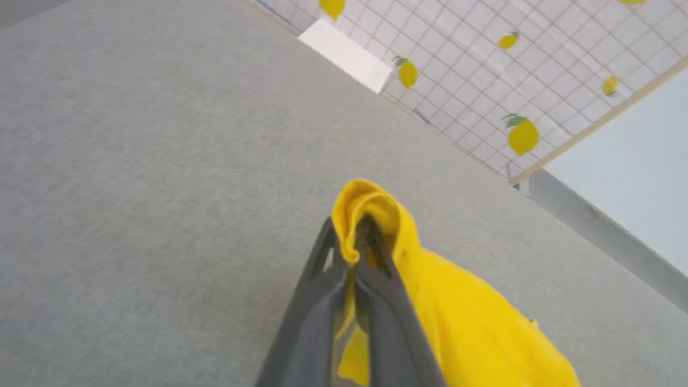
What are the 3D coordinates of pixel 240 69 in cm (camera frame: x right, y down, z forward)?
(-9.8, -11.9, 33.7)

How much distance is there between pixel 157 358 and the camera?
0.188 m

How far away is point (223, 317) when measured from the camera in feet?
0.697

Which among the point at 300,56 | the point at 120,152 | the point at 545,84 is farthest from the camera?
the point at 545,84

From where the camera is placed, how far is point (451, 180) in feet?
1.289

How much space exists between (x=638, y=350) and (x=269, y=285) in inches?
16.73

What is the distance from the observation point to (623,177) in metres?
1.103

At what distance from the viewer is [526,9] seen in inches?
28.61

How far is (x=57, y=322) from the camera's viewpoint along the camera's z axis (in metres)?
0.176

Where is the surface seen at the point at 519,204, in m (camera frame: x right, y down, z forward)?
(0.214, 0.013, 0.435)

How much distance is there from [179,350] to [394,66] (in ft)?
2.766

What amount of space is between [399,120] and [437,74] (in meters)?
0.531

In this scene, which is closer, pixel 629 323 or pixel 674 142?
pixel 629 323

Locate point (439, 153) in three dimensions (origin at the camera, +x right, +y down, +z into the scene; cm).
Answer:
(11.1, -4.7, 41.9)

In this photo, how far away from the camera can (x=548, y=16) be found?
72.4cm

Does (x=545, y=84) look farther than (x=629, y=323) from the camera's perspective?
Yes

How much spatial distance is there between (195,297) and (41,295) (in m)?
0.078

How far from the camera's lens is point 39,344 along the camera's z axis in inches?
6.63

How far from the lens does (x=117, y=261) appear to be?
20.3 centimetres

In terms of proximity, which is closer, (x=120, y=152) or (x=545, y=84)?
(x=120, y=152)

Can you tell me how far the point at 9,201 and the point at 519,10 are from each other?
2.819 ft

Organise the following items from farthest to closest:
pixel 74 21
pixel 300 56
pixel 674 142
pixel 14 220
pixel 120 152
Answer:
1. pixel 674 142
2. pixel 300 56
3. pixel 74 21
4. pixel 120 152
5. pixel 14 220

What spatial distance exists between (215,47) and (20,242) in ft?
0.764
